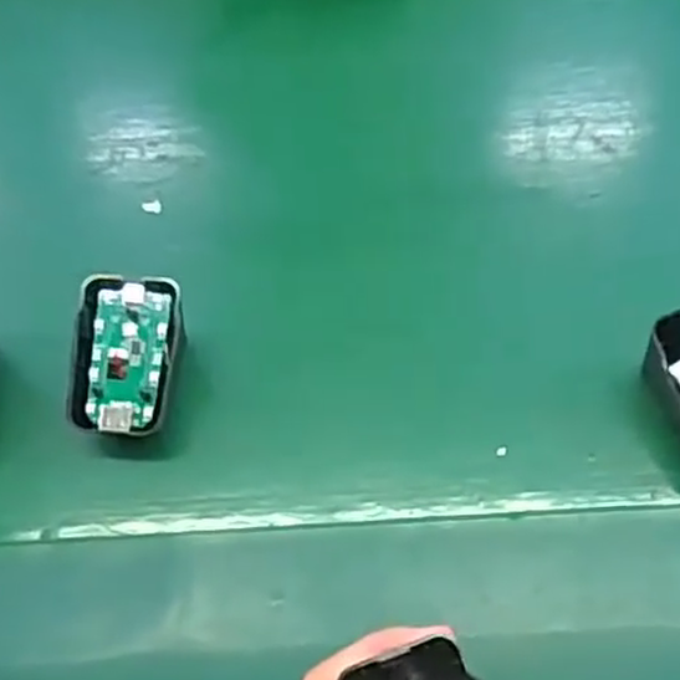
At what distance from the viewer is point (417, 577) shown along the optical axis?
0.348m

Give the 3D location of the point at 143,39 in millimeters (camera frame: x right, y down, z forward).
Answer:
(-116, -179, 564)

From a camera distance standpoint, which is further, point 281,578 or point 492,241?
point 492,241

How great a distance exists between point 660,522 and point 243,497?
17.9cm

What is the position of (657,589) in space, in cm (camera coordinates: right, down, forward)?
(12.6, 9.9, 33.3)

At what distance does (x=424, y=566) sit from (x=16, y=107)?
13.97 inches

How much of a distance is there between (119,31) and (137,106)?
65 millimetres

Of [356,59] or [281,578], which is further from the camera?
[356,59]

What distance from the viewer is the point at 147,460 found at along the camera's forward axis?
0.399 meters

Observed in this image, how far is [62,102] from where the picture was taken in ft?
1.744

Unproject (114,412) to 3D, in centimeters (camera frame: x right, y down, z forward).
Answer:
(-9.6, 3.2, 38.6)

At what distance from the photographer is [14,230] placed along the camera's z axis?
47.3 cm

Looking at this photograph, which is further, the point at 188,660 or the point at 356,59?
the point at 356,59

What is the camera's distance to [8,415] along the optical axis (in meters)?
0.419

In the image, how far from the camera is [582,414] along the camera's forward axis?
0.394 m

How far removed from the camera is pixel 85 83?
0.544 m

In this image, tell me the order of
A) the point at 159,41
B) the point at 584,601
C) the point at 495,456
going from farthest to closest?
the point at 159,41
the point at 495,456
the point at 584,601

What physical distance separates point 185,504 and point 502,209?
9.85 inches

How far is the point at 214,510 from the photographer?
1.249 feet

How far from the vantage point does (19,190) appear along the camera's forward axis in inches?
19.25

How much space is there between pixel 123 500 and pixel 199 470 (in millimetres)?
35

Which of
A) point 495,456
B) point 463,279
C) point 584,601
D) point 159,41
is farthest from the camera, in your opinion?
point 159,41

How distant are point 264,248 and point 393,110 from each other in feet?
0.470
